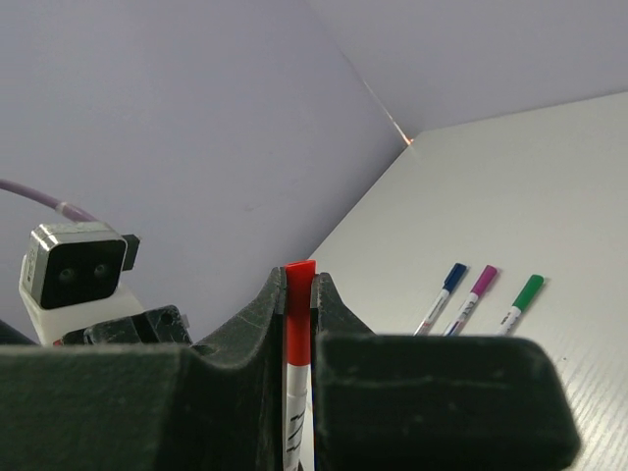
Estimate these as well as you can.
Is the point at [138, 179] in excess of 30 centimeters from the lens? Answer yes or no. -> yes
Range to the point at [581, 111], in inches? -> 21.4
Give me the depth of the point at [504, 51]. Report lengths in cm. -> 58.6
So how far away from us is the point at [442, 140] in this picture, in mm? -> 767
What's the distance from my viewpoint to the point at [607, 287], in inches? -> 13.3
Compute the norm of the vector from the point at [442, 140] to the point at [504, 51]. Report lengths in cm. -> 20.8
